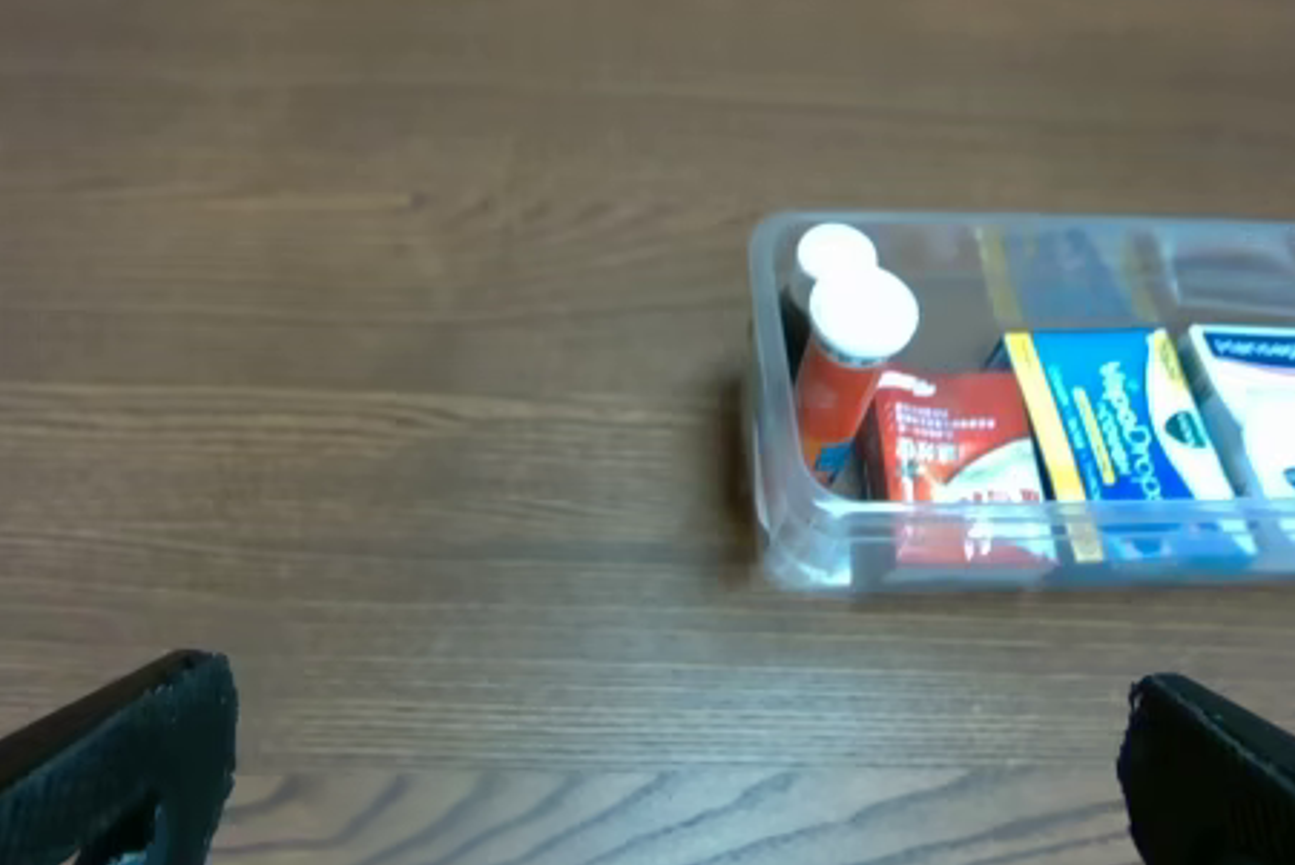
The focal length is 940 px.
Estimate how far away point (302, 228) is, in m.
0.464
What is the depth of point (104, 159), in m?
0.475
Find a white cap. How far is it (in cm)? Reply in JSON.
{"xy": [865, 311], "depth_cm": 29.4}
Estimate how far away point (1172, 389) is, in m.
0.420
